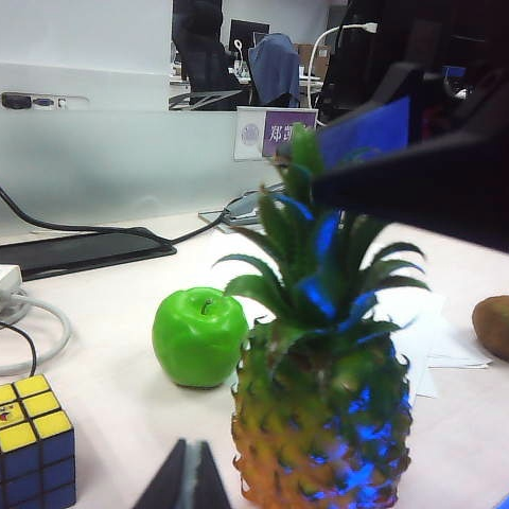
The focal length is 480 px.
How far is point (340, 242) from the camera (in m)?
0.210
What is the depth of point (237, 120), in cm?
80.1
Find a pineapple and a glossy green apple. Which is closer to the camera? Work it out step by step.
Pineapple: at (322, 416), depth ≈ 23.1 cm
Glossy green apple: at (200, 328), depth ≈ 36.4 cm
Depths: 23.1 < 36.4
Closer: pineapple
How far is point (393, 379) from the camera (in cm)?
22.7
